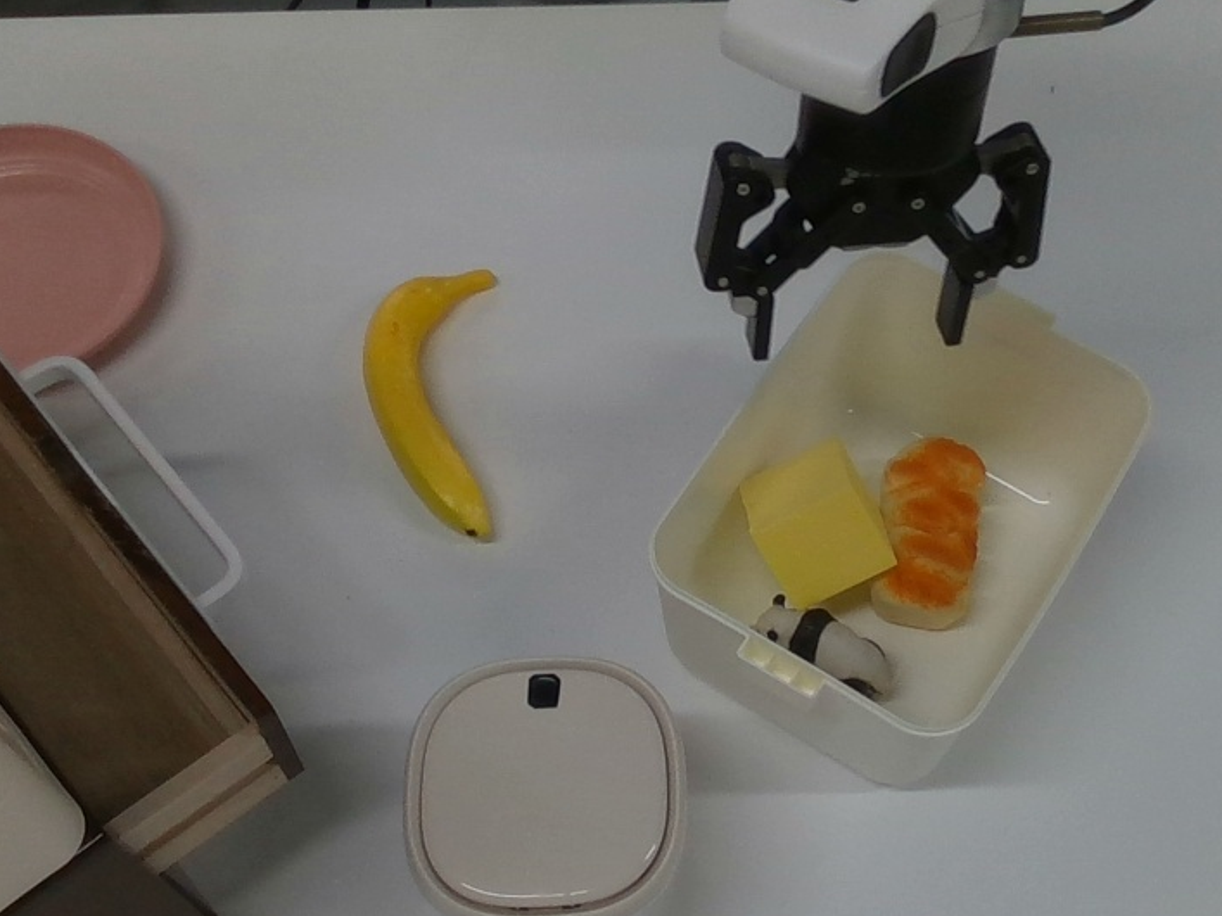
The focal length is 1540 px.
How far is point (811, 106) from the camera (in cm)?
61.5
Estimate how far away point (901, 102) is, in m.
0.59
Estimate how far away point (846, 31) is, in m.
0.52
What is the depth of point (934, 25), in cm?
54.1
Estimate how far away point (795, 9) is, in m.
0.53
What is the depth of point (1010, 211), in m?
0.67
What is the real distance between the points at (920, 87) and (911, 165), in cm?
3.4
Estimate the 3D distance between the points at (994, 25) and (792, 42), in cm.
8.6
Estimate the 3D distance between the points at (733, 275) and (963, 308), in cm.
11.4
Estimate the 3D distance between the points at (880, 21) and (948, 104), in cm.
7.4
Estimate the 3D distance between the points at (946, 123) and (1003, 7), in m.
0.05
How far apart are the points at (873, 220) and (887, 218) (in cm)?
0.6
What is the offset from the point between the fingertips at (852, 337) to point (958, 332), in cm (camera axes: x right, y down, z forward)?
4.8, -0.2, -0.6
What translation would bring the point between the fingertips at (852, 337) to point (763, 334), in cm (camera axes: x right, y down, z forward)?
-4.3, 0.2, -2.6
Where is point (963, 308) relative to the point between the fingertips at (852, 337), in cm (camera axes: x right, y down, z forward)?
4.9, -1.1, -1.6
